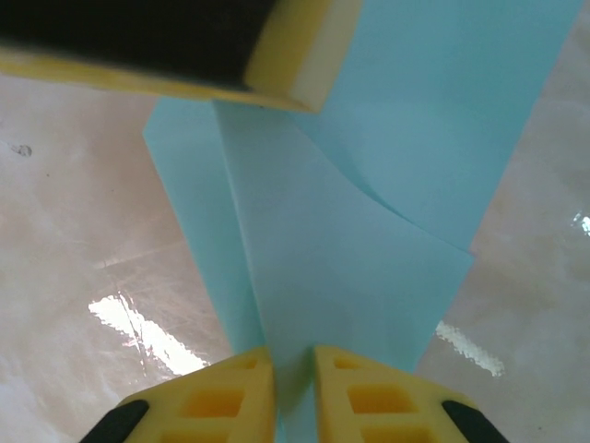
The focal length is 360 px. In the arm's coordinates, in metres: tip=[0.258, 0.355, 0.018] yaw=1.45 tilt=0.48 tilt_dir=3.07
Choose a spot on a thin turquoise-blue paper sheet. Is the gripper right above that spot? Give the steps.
Thin turquoise-blue paper sheet: pixel (328, 223)
Going straight down, the gripper lands at: (297, 362)
Gap right in the picture ≈ 0.009 m
Gap up in the picture ≈ 0.036 m
Picture right, in the arm's axes = (cos(yaw), sin(yaw)) = (cos(1.45), sin(1.45)) = (0.121, 0.993)
Picture up, in the arm's axes = (-sin(yaw), cos(yaw)) = (-0.993, 0.121)
Move = gap right × picture right + gap up × picture up = 0.009 × (0.121, 0.993) + 0.036 × (-0.993, 0.121) = (-0.035, 0.013) m
New position = tip + move = (0.258, 0.355) + (-0.035, 0.013) = (0.223, 0.368) m
Distance to move = √((-0.035)² + 0.013²) = 0.037 m
Lined up (within 0.02 m)? 0.037 ≥ 0.02, so no
